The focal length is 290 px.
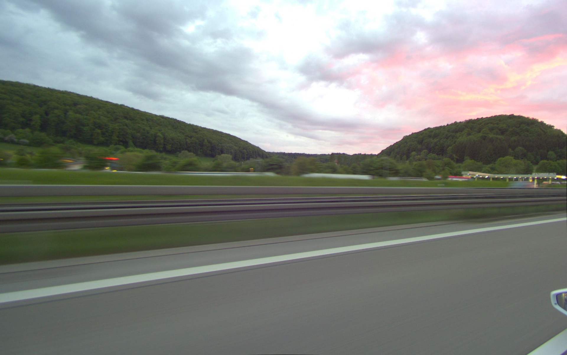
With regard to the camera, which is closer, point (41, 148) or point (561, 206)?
point (561, 206)

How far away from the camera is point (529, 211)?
1516 cm

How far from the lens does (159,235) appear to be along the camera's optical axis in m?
6.19

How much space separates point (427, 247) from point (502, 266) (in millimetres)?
1536

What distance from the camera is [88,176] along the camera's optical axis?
23.8m

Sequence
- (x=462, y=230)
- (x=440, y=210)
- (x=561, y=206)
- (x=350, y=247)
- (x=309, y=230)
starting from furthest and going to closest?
1. (x=561, y=206)
2. (x=440, y=210)
3. (x=462, y=230)
4. (x=309, y=230)
5. (x=350, y=247)

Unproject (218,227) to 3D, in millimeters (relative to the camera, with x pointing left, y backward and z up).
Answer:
(1617, -7036, -1113)

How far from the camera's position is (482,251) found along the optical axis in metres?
6.46

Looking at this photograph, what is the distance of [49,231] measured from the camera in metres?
4.82

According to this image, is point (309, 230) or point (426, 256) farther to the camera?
point (309, 230)

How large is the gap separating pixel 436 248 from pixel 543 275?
2.03m

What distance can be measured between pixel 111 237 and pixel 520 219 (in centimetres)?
1517

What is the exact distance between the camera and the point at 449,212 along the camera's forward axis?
42.8 ft

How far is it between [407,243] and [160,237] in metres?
5.69

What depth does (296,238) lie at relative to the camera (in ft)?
23.1

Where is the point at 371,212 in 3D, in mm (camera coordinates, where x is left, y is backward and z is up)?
(-2528, -8580, -921)

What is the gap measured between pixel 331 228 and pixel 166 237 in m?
4.18

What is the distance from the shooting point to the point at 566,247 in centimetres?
716

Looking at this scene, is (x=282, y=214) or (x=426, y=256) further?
(x=282, y=214)

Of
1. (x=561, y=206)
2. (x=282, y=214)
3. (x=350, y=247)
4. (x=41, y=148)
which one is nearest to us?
(x=350, y=247)

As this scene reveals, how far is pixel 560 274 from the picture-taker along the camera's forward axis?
4.98m

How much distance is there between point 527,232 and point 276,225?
8155 millimetres

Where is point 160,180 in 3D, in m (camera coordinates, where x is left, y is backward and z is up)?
(11.21, -26.08, -0.11)
